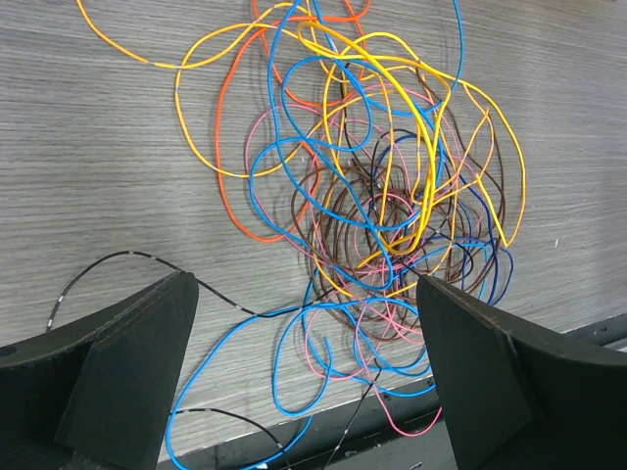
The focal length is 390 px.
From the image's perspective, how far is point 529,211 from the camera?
1.157 ft

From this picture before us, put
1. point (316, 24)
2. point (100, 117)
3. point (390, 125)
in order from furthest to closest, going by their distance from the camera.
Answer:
point (390, 125) > point (316, 24) > point (100, 117)

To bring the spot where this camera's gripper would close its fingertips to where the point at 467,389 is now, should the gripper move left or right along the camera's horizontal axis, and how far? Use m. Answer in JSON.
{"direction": "right", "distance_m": 0.044}

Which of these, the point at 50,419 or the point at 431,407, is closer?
the point at 50,419

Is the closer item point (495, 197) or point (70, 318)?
point (70, 318)

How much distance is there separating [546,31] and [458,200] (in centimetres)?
18.5

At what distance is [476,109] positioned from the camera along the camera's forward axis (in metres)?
0.311

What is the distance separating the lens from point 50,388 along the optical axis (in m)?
0.066

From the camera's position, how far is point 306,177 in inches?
9.58

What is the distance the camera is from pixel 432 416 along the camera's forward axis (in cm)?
32.3

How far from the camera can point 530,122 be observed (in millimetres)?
344

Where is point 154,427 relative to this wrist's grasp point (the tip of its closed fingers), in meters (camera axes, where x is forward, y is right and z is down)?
(-0.039, -0.043, 0.037)

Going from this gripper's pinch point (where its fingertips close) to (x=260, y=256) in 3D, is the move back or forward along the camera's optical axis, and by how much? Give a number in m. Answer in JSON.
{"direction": "forward", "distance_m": 0.088}

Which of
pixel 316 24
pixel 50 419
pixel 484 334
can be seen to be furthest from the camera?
pixel 316 24

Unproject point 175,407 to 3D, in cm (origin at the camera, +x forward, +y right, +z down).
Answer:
(21.8, -7.9, 9.7)

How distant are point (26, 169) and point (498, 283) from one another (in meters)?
0.349

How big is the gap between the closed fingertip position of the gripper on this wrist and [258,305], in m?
0.099

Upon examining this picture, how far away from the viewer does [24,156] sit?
18.0 cm

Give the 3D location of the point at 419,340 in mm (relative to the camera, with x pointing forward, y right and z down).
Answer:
(303, 83, 82)

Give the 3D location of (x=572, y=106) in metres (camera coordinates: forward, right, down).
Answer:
(0.370, 0.251, -0.127)

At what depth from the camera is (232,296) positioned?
232 mm

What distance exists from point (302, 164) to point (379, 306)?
117mm

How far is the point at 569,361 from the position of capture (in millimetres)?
64

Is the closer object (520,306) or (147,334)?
(147,334)

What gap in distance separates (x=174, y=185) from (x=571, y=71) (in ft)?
1.248

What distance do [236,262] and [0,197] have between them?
11.8 cm

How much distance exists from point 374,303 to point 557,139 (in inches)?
9.86
